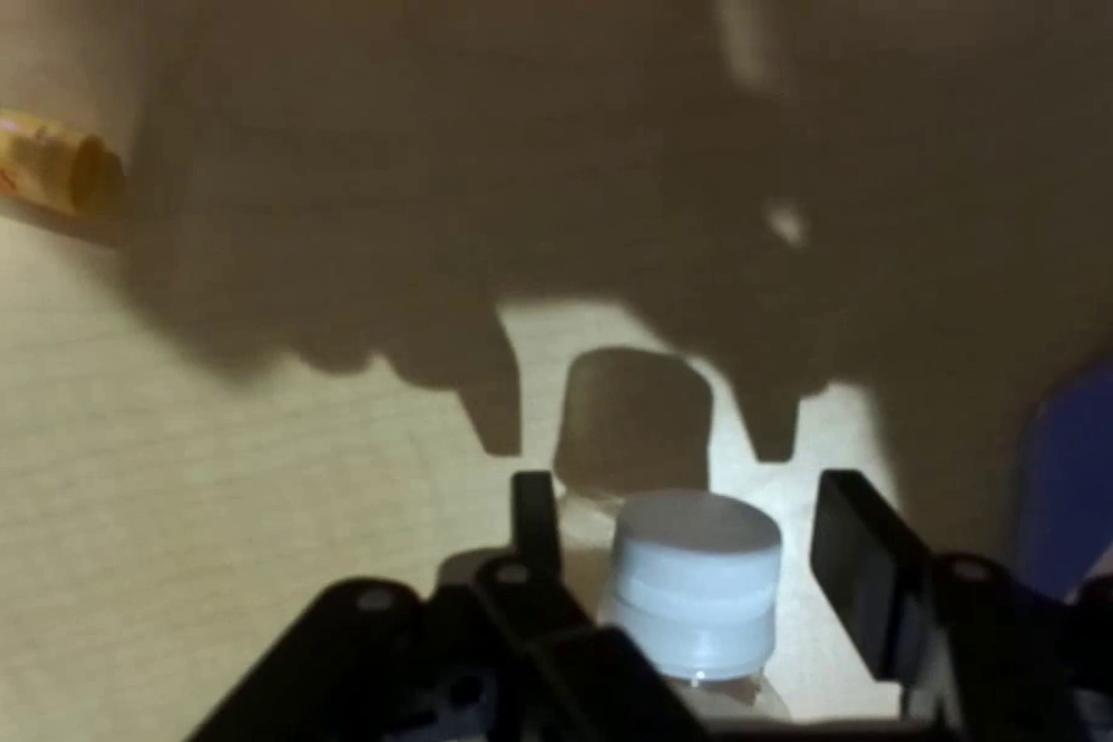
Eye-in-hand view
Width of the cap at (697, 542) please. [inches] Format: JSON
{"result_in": 1.2}
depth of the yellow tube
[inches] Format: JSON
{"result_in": 6.5}
